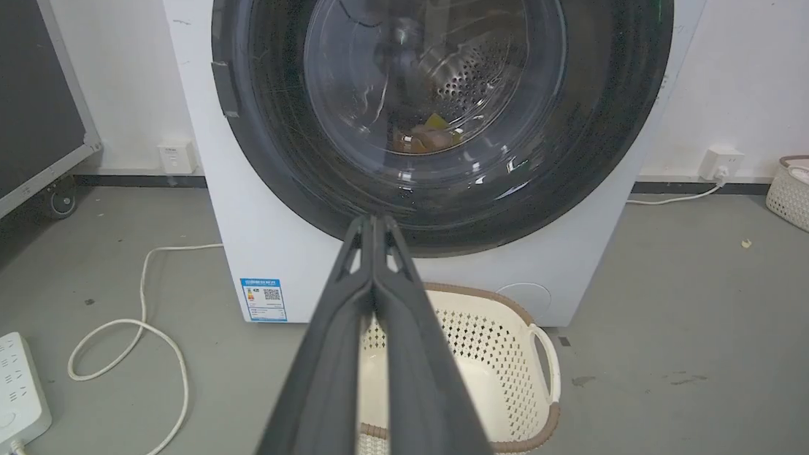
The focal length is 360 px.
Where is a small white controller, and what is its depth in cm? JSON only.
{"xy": [5, 401], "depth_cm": 53.0}
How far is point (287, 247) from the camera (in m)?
0.566
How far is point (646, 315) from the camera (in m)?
0.724
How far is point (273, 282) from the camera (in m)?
0.607
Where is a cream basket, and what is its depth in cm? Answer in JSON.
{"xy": [492, 331], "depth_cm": 58.7}
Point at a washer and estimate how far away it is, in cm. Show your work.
Position in the image: (427, 85)
Endpoints: (196, 137), (651, 137)
Size in the image = 651 - 196 = 455 px
Physical size: about 59.6 cm
Distance from the camera = focal length * physical size / size in the image = 360 * 59.6 / 455 = 47.2 cm
